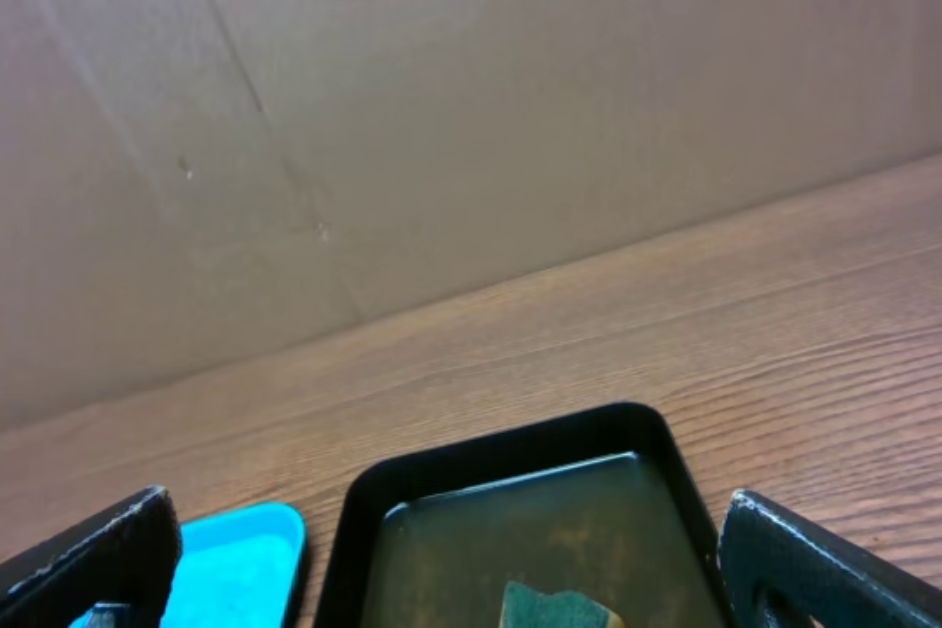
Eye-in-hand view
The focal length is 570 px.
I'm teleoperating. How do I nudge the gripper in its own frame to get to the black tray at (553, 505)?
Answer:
right by 0.061 m, then down by 0.165 m, then forward by 0.178 m
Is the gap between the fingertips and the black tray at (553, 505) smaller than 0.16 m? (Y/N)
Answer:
N
